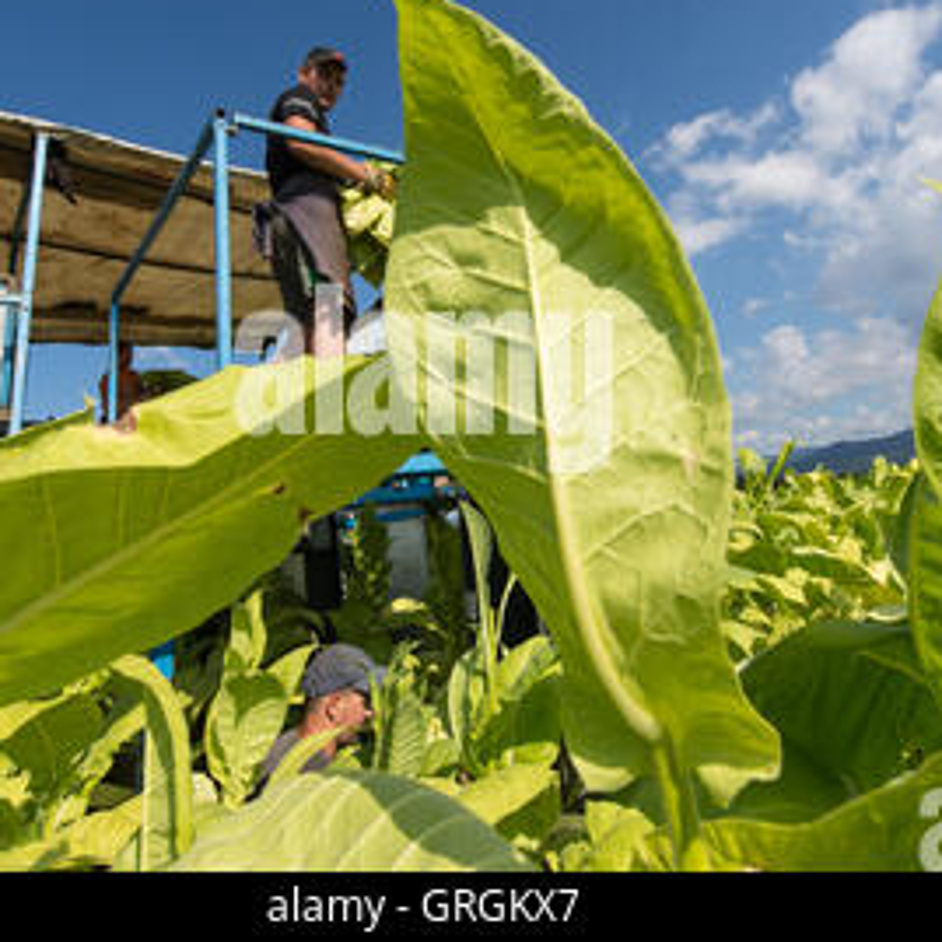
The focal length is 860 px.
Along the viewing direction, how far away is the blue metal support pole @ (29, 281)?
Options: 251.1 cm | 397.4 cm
397.4 cm
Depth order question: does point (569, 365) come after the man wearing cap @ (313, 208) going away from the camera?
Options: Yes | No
No
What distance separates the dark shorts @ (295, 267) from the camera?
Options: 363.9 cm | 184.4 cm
363.9 cm
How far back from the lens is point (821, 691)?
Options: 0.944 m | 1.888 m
0.944 m
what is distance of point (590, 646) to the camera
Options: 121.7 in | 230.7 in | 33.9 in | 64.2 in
33.9 in
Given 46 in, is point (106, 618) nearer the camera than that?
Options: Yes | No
Yes
